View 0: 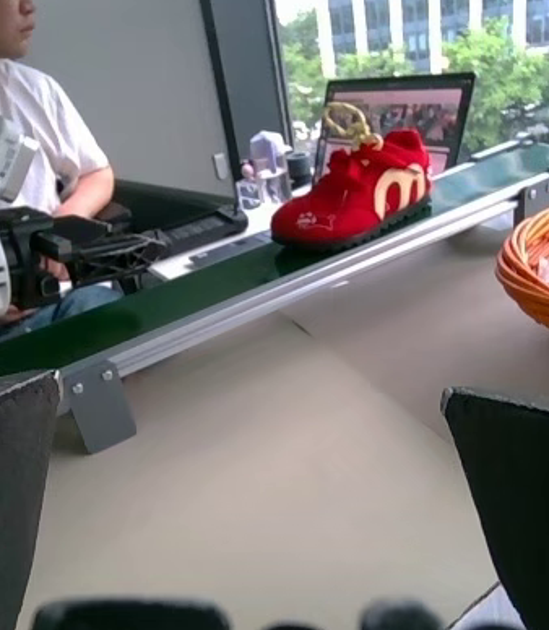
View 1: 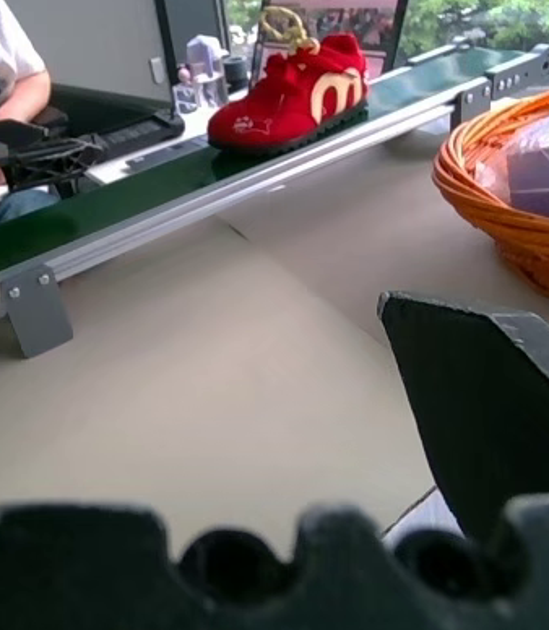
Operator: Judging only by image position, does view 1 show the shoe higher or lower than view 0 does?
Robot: higher
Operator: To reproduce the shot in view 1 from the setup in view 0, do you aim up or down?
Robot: down
